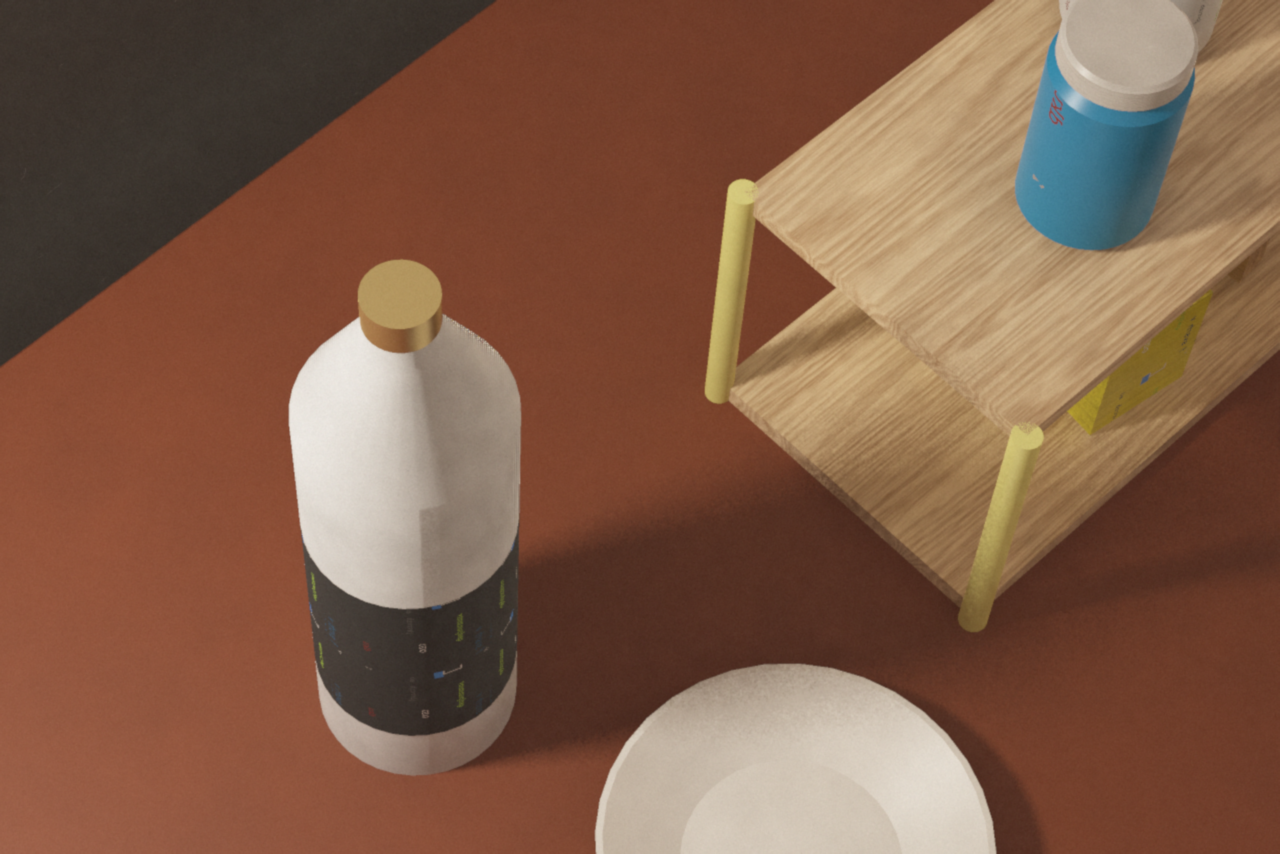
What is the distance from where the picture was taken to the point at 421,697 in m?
1.23

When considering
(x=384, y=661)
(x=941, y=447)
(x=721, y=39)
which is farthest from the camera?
(x=721, y=39)

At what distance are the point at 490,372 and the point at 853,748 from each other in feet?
0.97

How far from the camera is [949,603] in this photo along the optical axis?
134.9cm

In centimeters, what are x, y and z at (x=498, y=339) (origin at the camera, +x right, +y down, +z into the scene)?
(-6.8, -4.2, 141.4)

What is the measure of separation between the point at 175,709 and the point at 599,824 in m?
0.20

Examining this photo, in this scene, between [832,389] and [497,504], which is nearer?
[497,504]

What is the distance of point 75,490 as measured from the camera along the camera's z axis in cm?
136.0

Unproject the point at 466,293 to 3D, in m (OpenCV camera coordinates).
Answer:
(-0.084, -0.065, 1.427)

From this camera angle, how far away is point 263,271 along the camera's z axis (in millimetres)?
1429

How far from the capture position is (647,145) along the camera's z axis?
1479 millimetres

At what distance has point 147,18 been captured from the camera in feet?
4.68

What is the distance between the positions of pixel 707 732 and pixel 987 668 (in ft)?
0.45

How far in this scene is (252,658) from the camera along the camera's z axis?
1.32m

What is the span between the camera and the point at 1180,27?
1.18 metres

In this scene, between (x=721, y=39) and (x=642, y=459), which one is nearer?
(x=642, y=459)

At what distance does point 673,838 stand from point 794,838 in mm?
53

